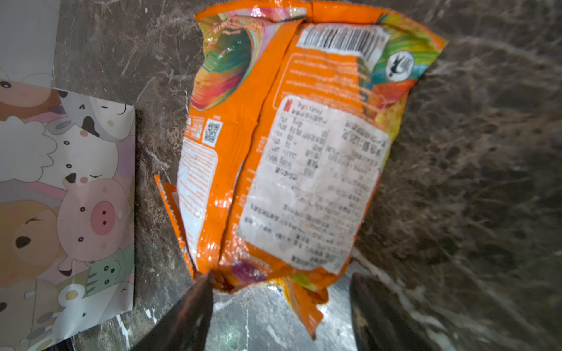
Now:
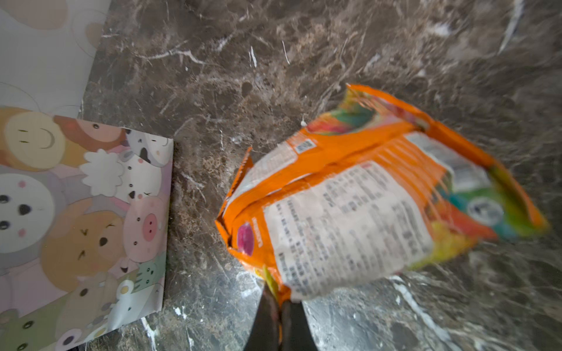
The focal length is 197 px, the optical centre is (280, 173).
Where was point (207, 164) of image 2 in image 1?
[171, 137]
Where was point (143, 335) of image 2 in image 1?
[119, 333]
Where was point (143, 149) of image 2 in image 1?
[87, 118]
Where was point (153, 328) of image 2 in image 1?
[126, 327]
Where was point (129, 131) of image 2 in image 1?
[65, 93]
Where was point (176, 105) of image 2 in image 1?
[137, 62]
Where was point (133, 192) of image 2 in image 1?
[72, 175]
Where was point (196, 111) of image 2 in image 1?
[158, 67]
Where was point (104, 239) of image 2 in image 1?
[25, 239]
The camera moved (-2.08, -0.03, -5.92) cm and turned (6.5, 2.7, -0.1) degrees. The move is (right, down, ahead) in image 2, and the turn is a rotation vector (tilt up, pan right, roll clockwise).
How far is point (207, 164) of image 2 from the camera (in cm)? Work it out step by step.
Match in image 1: (171, 137)
Lens distortion: small
With the camera's turn undone = (171, 137) rotated by (-6.5, -2.7, 0.1) degrees = (160, 159)
Shift in x = 160 - 207 = -47 px
Pixels from centre = 160 - 280 = -120 px
Depth = (focal length × move right - pixels from centre × move ahead) / shift = (197 × (-2.08) - (-120) × (-5.92)) / (-47) = (-409.76 - 710.4) / (-47) = -1120.16 / (-47) = 23.8 cm
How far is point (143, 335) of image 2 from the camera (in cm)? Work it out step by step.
Match in image 1: (119, 333)
Lens distortion: small, but non-square pixels can throw off triangulation
Estimated depth ≈ 26.3 cm
